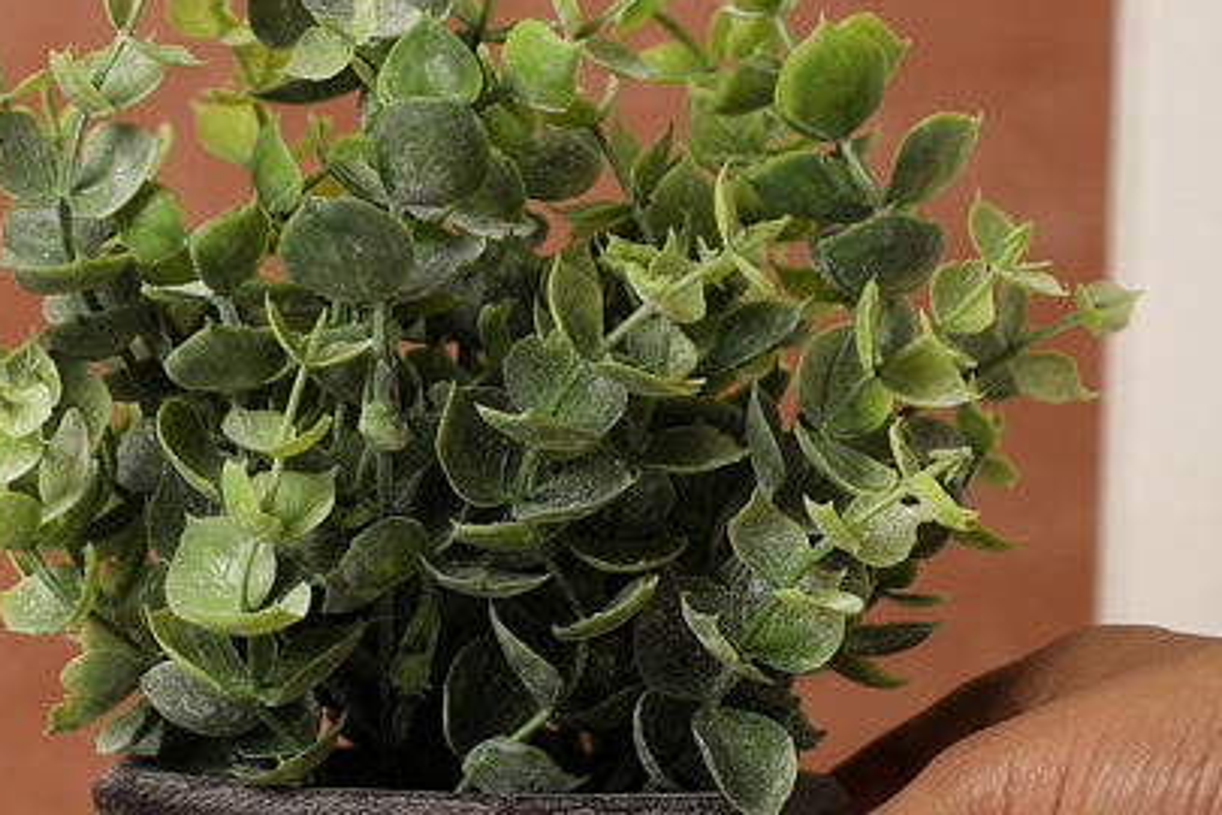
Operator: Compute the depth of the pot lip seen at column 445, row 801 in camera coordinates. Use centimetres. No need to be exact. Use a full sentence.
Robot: Along the camera's viewing axis, the pot lip seen at column 445, row 801 is 46 cm out.
